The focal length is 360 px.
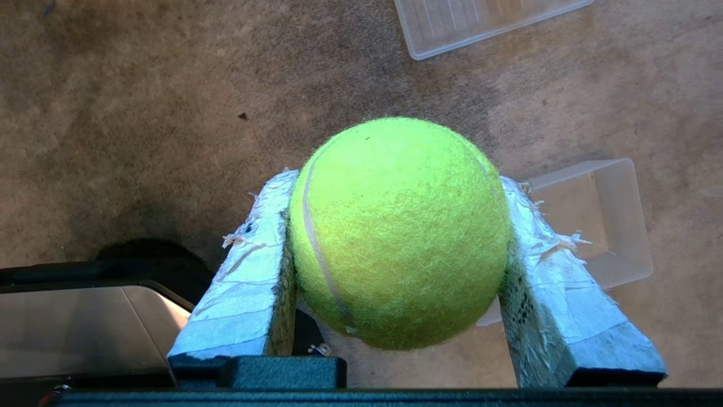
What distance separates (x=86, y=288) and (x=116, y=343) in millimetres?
64

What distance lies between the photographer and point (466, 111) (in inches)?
21.54

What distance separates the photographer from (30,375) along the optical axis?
376 millimetres

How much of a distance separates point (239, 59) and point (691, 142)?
694mm

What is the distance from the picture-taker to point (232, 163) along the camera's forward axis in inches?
22.42

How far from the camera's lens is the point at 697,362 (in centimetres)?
63.1

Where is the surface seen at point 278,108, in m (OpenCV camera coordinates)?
(-0.129, -0.146, 0.551)

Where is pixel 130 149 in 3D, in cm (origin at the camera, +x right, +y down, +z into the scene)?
(-36.5, -8.7, 56.8)

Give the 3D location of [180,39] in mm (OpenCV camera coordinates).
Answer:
(-271, -243, 534)

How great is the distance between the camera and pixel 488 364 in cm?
63.5

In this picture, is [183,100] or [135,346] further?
[183,100]

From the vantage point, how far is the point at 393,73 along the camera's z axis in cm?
53.9

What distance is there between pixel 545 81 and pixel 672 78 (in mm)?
187

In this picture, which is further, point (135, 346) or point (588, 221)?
point (588, 221)

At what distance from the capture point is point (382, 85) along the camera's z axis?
0.54m

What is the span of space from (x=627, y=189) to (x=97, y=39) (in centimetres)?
79.4

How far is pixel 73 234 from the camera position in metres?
0.60

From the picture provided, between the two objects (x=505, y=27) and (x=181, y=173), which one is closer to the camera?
(x=505, y=27)

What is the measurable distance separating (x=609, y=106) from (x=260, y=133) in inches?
20.80

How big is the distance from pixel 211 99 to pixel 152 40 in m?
0.12

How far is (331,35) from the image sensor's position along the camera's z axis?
529mm

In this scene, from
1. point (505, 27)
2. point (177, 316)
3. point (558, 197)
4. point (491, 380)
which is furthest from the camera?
point (491, 380)

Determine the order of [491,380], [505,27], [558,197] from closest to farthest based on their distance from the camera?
[505,27]
[558,197]
[491,380]
